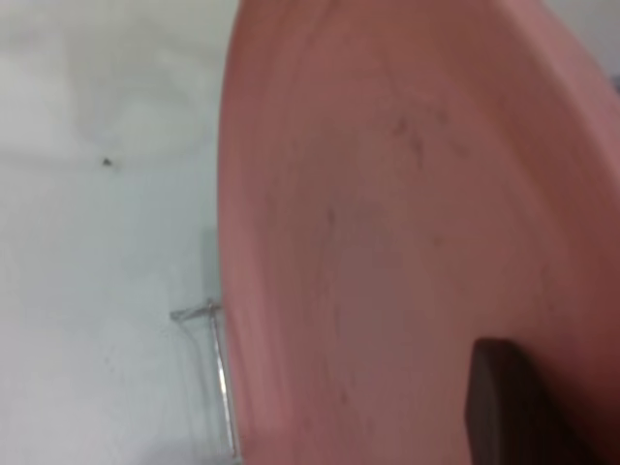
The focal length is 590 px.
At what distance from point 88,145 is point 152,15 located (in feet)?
0.337

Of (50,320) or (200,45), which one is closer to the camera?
(50,320)

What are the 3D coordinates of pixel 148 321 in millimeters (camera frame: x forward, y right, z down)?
(318, -84, 45)

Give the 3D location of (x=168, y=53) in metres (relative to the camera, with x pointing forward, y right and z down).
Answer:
(0.376, -0.087, -0.117)

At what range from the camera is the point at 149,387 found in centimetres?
30.7

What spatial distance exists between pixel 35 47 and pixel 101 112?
5.5cm

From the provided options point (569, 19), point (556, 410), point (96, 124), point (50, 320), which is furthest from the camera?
point (569, 19)

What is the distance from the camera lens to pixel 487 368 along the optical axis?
113 millimetres

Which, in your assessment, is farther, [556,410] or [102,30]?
[102,30]

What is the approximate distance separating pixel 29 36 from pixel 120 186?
108 mm

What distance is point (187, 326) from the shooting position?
0.323m

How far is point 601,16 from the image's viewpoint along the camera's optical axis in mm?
501

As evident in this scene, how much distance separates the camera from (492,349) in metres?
0.118

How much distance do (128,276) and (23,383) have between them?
7.2 cm

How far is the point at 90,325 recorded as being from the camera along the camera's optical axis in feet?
1.014

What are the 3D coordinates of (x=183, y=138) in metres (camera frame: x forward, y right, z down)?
(0.360, -0.074, -0.061)

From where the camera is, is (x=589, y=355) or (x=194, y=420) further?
(x=194, y=420)

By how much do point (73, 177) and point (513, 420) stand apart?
0.295 metres

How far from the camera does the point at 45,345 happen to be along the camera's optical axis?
0.300 meters

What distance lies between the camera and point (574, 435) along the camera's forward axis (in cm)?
9.0

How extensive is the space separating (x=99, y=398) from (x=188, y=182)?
13.0 cm

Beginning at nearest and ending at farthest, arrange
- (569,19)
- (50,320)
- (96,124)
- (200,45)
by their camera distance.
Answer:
(50,320) < (96,124) < (200,45) < (569,19)

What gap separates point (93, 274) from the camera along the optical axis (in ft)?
1.044
